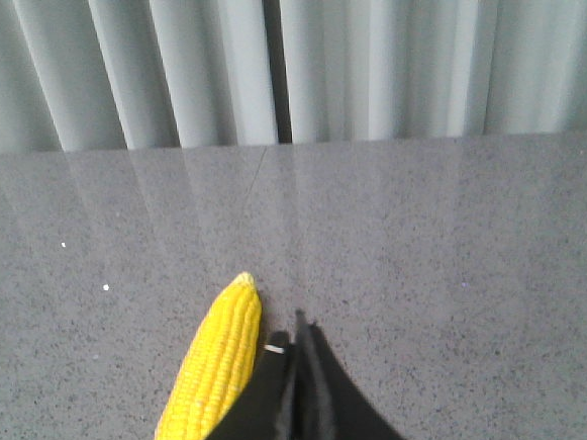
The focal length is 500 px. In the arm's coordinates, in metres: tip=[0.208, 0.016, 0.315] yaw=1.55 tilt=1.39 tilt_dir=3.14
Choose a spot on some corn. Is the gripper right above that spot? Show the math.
Corn: pixel (216, 368)
Spot straight below the gripper: below the image
Error right in the image ≈ -0.070 m
Error up in the image ≈ 0.149 m
Image right, in the arm's axes = (cos(yaw), sin(yaw)) = (cos(1.55), sin(1.55)) = (0.021, 1.000)
Image up, in the arm's axes = (-sin(yaw), cos(yaw)) = (-1.000, 0.021)
Move = error right × image right + error up × image up = -0.070 × (0.021, 1.000) + 0.149 × (-1.000, 0.021) = (-0.150, -0.067) m
Goal = tip + move = (0.208, 0.016) + (-0.150, -0.067) = (0.058, -0.051) m
Distance to move = √((-0.150)² + (-0.067)²) = 0.164 m
Lined up (within 0.02 m)? 0.164 ≥ 0.02, so no
